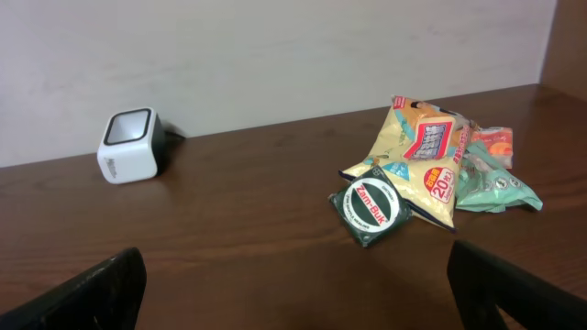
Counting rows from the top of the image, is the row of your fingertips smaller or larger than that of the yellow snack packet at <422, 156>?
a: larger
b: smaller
a
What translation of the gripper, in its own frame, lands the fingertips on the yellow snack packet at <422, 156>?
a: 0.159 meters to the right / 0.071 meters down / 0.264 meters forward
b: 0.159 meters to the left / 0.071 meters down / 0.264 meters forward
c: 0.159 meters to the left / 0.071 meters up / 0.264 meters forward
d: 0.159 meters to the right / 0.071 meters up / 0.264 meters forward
a
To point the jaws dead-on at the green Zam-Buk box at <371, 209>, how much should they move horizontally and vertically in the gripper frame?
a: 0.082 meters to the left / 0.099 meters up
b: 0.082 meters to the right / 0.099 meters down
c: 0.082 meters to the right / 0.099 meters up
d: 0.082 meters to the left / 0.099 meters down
b
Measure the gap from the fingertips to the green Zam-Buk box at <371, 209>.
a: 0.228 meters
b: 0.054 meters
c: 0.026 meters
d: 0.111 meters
a
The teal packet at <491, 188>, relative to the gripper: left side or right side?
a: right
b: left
a
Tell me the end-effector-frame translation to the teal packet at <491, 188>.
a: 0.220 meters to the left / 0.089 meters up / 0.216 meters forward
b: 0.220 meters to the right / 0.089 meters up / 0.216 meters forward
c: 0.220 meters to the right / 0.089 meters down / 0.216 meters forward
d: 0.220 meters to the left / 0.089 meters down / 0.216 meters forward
c
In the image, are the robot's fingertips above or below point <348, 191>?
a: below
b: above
a
